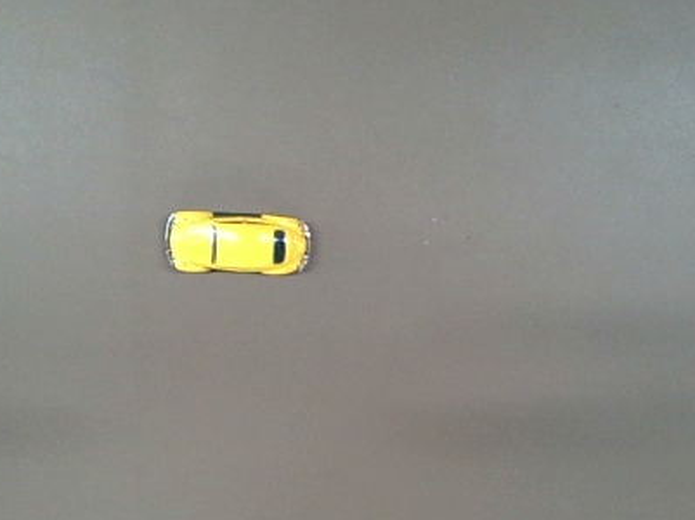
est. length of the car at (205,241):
111 mm
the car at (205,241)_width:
43 mm
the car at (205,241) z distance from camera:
508 mm
